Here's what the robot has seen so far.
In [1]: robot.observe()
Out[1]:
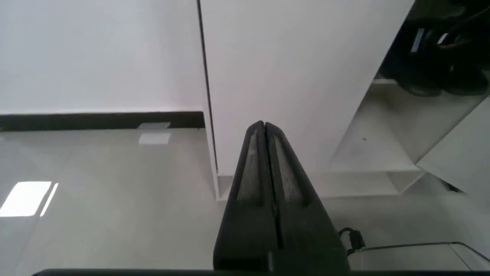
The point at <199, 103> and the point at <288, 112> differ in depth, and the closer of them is the point at <288, 112>.
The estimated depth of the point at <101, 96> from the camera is 55.8 cm.
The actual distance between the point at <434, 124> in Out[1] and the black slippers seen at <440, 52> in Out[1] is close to 12.9 cm.
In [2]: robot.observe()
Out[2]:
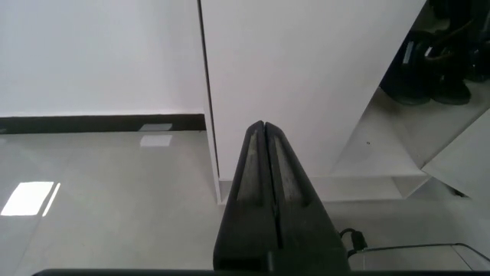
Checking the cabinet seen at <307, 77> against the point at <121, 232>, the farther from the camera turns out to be the point at <121, 232>.
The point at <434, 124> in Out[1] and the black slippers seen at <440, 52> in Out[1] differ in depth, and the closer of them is the black slippers seen at <440, 52> in Out[1].
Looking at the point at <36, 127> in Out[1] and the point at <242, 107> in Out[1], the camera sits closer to the point at <242, 107> in Out[1].
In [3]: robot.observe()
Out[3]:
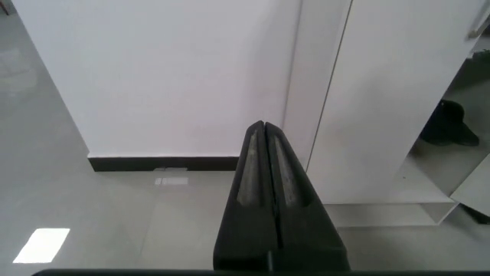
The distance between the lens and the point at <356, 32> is 32.7 cm.
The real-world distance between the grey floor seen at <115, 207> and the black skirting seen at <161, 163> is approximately 16.4 cm.
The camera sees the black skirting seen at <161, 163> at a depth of 72.4 cm.
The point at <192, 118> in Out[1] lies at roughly 60.1 cm from the camera.
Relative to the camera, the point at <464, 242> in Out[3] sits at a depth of 60.6 cm.
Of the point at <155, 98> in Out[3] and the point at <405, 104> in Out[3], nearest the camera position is the point at <405, 104> in Out[3].
